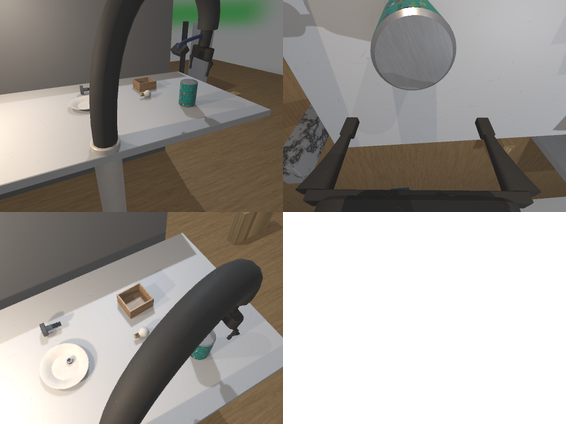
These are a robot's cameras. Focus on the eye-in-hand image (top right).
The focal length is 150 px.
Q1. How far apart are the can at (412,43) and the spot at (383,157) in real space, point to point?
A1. 218.1 centimetres

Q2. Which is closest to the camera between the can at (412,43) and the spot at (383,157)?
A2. The can at (412,43)

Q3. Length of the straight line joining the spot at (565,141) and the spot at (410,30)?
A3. 260.3 centimetres

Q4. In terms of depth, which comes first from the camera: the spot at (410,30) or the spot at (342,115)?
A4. The spot at (410,30)

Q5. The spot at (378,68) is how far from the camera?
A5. 13.3 centimetres

